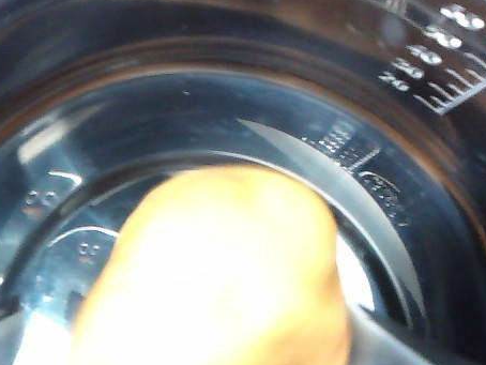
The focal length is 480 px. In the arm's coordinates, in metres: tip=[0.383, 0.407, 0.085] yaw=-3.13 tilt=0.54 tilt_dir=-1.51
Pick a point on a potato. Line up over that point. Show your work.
Potato: pixel (204, 322)
Where the gripper would land: (181, 308)
Error right in the picture ≈ 0.005 m
Error up in the picture ≈ -0.002 m
Picture right, in the arm's axes = (cos(yaw), sin(yaw)) = (cos(-3.13), sin(-3.13)) = (-1.000, -0.012)
Picture up, in the arm's axes = (-sin(yaw), cos(yaw)) = (0.012, -1.000)
Move = error right · picture right + error up · picture up = 0.005 · (-1.000, -0.012) + (-0.002) · (0.012, -1.000) = (-0.005, 0.002) m
Target = tip + move = (0.383, 0.407) + (-0.005, 0.002) = (0.378, 0.409) m
Distance to move = √((-0.005)² + 0.002²) = 0.005 m
Lined up before moving (within 0.02 m)? 0.005 < 0.02, so yes
